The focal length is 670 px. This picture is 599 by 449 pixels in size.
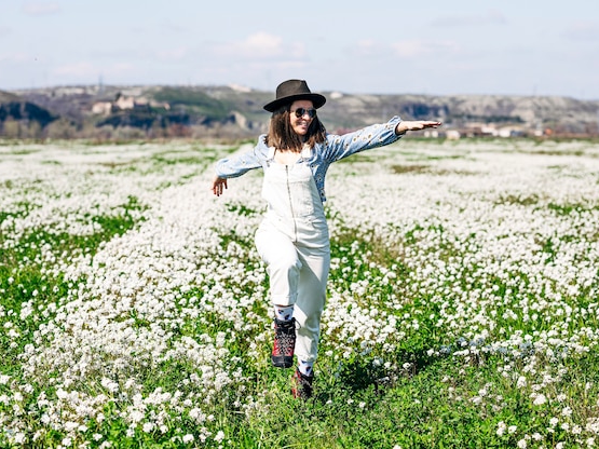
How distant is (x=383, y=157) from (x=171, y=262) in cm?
4163

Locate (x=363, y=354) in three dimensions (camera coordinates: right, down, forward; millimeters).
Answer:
(690, 1408, 7268)

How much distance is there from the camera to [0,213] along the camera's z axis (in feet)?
62.9

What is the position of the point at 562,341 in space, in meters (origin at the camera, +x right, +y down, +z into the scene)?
(2.94, 1.31, 7.45)

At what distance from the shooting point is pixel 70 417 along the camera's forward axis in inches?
224

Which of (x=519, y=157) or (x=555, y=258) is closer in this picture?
(x=555, y=258)

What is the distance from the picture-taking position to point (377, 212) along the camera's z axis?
1831 cm

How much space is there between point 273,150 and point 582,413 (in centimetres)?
363

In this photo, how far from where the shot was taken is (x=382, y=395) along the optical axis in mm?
6539

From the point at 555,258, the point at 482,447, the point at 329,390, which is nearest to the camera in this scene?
the point at 482,447

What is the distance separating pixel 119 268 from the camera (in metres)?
10.8

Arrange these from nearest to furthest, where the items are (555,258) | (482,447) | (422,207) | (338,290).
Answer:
(482,447), (338,290), (555,258), (422,207)

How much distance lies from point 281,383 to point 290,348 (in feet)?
2.22

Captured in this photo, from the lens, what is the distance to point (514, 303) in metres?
9.56

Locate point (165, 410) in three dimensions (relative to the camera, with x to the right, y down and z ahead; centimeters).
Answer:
(-114, 158, 574)

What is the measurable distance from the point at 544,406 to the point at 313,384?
7.00ft

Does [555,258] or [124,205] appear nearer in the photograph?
[555,258]

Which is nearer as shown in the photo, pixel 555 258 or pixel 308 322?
pixel 308 322

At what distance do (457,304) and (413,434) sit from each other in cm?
446

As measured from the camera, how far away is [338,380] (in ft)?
22.0

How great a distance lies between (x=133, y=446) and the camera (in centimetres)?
534

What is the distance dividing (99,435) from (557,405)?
3.91 meters

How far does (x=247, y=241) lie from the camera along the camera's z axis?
561 inches
